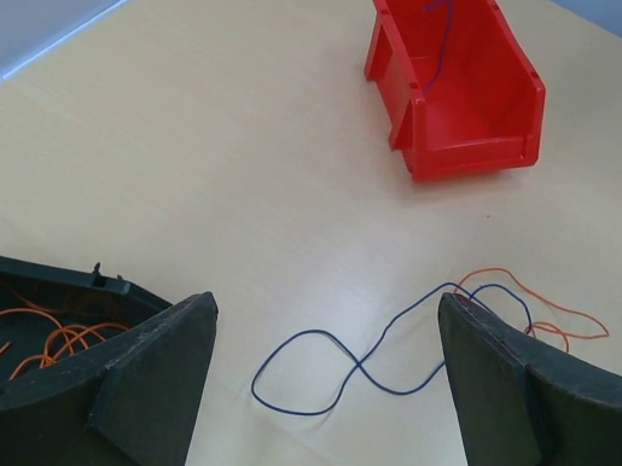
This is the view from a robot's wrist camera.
The lateral move that lines the hand up with the red bin at pixel 477,122 is 14.0 cm right.
Only counting the approach direction, the red bin at pixel 477,122 is forward of the fingertip plane by 31.6 cm.
